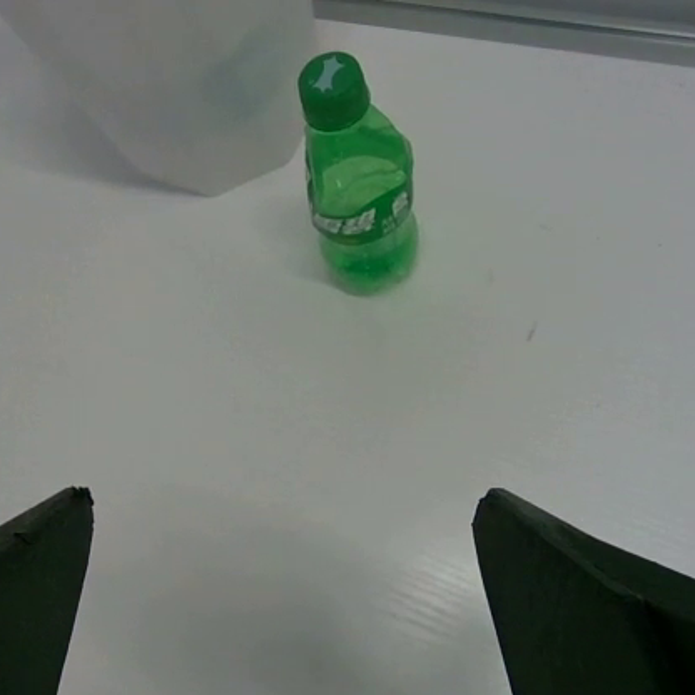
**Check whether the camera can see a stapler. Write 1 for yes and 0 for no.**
0

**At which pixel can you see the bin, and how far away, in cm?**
166,84, 37.3 cm

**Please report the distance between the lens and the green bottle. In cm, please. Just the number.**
32.8

